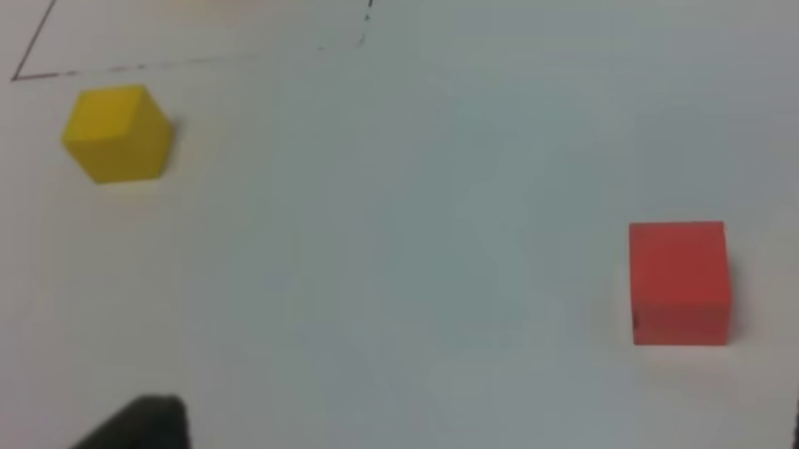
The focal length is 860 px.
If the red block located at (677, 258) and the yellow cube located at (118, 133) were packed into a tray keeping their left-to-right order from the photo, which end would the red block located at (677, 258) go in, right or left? right
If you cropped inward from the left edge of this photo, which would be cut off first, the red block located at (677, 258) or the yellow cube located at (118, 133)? the yellow cube
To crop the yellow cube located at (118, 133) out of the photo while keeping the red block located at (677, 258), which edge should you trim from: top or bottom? top
